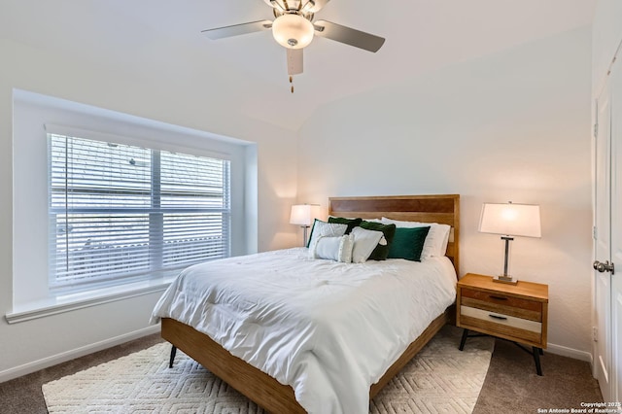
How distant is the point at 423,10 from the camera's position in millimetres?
2309

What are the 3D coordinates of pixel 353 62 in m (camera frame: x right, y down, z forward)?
(0.45, -1.54, 3.11)

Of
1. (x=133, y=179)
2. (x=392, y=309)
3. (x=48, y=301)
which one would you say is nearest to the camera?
(x=392, y=309)

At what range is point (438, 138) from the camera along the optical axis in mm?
3098

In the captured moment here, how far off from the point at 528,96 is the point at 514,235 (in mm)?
1261

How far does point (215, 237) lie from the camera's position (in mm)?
3922

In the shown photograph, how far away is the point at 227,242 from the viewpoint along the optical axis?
406 centimetres

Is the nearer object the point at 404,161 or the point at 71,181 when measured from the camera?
the point at 71,181

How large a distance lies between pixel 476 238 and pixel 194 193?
3.22 m

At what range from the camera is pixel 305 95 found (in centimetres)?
383

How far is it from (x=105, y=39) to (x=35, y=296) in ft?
7.38

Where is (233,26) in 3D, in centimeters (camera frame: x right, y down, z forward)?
(-48, -112, 181)

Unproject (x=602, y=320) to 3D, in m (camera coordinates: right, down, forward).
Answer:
(1.90, 0.74, 1.91)

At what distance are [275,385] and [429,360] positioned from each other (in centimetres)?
147

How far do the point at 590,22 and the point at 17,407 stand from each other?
4.92 meters

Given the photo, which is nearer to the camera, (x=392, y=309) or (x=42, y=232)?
(x=392, y=309)

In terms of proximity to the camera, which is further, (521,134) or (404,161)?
(404,161)

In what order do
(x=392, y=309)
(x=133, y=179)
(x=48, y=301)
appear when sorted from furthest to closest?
1. (x=133, y=179)
2. (x=48, y=301)
3. (x=392, y=309)

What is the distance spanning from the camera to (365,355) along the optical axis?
1.46 meters

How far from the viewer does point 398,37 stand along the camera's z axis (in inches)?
104

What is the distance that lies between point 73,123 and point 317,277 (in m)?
2.62

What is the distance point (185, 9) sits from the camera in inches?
86.7

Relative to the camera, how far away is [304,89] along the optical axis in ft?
12.1
